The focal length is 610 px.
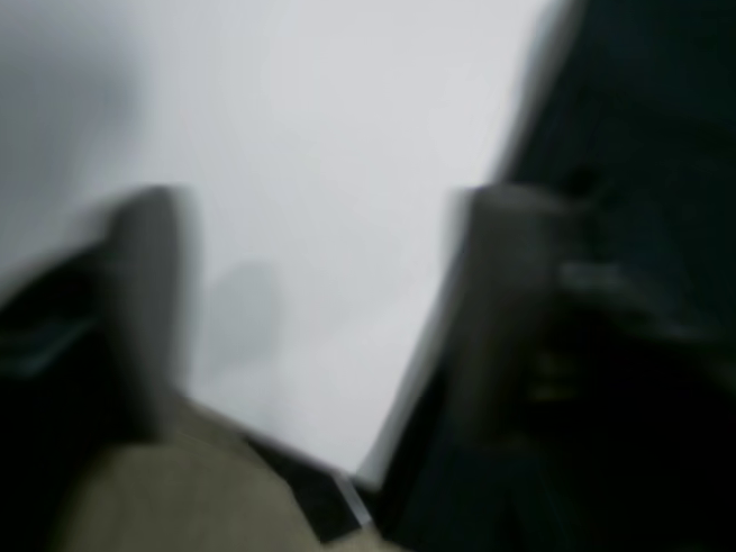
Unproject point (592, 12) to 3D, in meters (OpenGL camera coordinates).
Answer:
(0.081, 0.096, -0.221)

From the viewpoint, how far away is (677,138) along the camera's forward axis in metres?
0.221

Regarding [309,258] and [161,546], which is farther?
[161,546]

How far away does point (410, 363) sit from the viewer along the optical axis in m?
0.225

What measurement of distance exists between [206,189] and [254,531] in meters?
0.871

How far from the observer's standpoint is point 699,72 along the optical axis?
0.724ft

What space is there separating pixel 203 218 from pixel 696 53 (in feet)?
0.621

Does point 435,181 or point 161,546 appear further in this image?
point 161,546

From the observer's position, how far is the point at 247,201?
0.228 metres

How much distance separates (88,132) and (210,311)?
3.32 inches

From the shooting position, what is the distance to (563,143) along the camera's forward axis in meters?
0.222

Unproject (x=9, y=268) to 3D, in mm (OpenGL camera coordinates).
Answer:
(-139, 3, -228)

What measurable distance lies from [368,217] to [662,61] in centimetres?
12.0

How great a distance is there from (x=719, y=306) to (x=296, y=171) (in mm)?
158

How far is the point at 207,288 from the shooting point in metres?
0.229

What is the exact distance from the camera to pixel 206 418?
22.9cm

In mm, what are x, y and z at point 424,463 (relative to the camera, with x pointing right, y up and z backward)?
(19, -66, -223)

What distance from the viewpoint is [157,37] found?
22.5cm

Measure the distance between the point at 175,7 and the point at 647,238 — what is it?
19.5 centimetres

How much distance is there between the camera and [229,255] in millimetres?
228

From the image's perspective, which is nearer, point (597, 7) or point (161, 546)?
point (597, 7)
